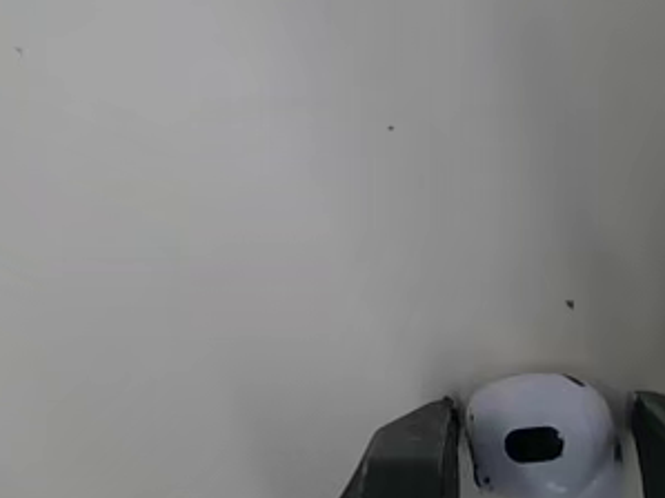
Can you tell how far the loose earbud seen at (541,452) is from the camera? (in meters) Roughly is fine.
0.10 meters.
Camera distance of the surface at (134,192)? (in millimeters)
The surface at (134,192) sits about 102 millimeters away.
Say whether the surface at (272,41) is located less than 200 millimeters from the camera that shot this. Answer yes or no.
yes
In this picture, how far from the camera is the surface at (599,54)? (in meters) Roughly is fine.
That's 0.09 meters.
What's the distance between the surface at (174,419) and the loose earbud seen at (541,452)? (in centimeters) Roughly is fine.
approx 5 centimeters
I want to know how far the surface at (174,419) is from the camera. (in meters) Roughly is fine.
I'd estimate 0.11 meters.
